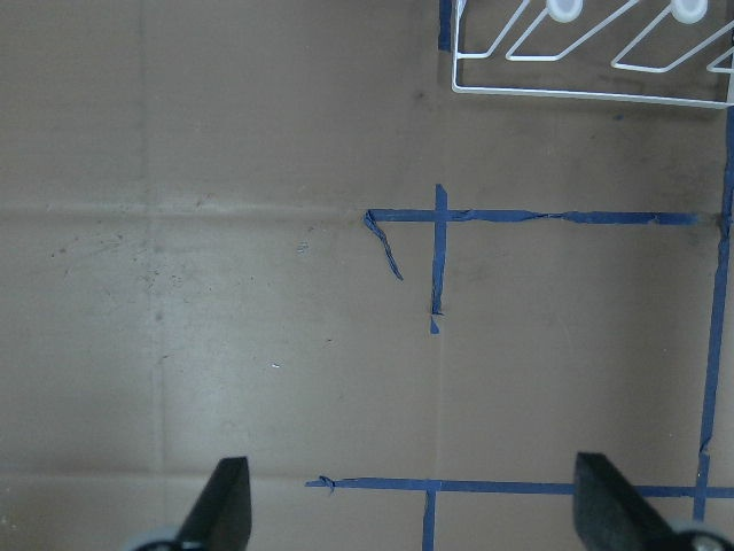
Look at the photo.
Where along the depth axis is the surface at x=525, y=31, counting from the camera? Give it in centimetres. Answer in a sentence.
From where the picture was taken, the surface at x=525, y=31 is about 42.5 cm away.
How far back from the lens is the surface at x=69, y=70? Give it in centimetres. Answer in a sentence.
The surface at x=69, y=70 appears at a camera distance of 45.0 cm.
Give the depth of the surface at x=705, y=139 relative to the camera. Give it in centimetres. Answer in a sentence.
The photo places the surface at x=705, y=139 at a depth of 43.8 cm.
